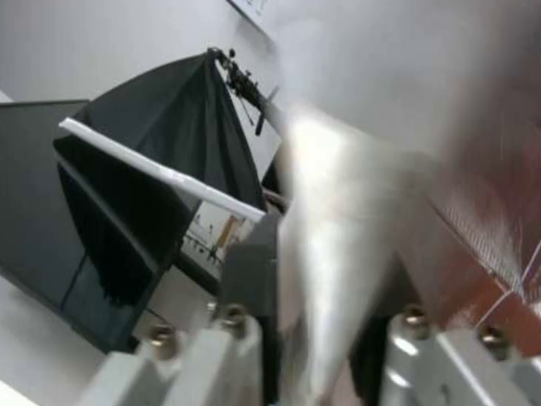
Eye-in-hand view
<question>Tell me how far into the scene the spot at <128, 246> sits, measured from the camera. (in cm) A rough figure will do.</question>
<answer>It's 96 cm away.</answer>
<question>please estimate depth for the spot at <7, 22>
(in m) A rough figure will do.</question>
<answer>Roughly 2.50 m.</answer>
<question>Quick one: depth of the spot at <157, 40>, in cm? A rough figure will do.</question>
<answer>Roughly 244 cm from the viewpoint.</answer>
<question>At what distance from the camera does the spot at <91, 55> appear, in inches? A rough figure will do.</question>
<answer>Its depth is about 99 in.</answer>
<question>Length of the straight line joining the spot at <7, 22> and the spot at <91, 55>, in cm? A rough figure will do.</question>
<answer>I'd say 59 cm.</answer>
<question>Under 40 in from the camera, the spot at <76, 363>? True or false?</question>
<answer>True</answer>
